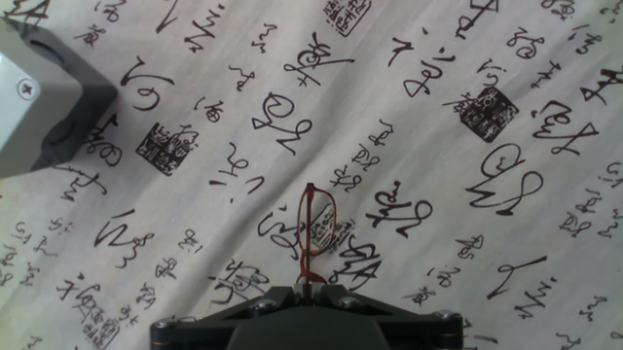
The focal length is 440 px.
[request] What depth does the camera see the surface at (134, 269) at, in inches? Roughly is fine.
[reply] 13in
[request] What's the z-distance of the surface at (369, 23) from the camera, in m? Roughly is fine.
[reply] 0.30m
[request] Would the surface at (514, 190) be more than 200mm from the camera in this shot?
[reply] yep
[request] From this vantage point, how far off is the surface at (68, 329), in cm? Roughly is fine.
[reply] 35cm
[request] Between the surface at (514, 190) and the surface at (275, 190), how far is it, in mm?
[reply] 168mm
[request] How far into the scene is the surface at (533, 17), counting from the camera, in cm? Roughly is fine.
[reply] 29cm
